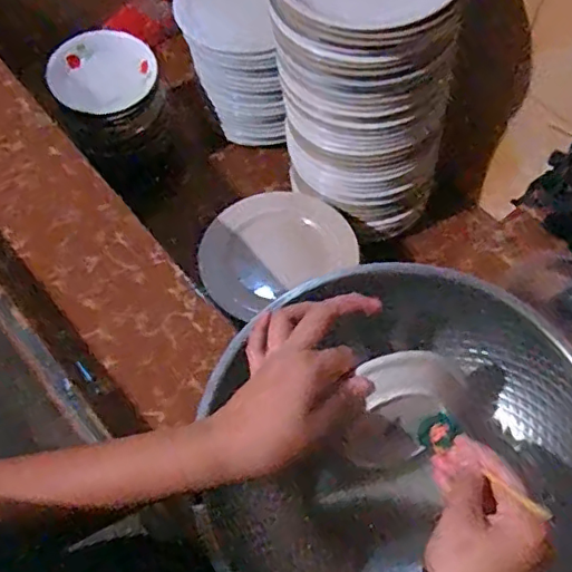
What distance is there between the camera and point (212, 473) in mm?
412

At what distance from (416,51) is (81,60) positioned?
0.508 meters

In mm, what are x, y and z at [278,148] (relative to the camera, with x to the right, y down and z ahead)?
(-12, -217, 1016)

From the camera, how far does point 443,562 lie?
383mm

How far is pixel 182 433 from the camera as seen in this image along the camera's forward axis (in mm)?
420

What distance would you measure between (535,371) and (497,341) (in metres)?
0.040

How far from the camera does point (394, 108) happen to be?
27.87 inches

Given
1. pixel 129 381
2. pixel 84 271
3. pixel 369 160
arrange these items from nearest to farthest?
pixel 129 381 < pixel 84 271 < pixel 369 160

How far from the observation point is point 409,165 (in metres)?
0.792

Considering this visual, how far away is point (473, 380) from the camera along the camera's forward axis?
0.551m

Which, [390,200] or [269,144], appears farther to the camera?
[269,144]

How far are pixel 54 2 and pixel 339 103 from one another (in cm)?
79.3

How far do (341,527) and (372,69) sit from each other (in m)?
0.445

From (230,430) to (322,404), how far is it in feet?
0.217

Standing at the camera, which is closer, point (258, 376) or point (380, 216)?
point (258, 376)

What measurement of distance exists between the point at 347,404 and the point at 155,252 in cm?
30.5

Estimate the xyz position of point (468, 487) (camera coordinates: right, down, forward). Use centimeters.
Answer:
(12.5, 13.8, 42.4)

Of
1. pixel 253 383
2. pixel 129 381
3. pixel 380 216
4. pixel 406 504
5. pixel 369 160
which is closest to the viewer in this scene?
pixel 253 383

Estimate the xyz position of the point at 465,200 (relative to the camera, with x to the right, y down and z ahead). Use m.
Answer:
(0.263, -0.125, 0.928)

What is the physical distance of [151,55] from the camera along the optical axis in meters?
0.899

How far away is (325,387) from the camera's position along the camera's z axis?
0.440m

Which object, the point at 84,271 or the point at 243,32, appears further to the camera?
the point at 243,32

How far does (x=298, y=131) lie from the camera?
2.578 feet
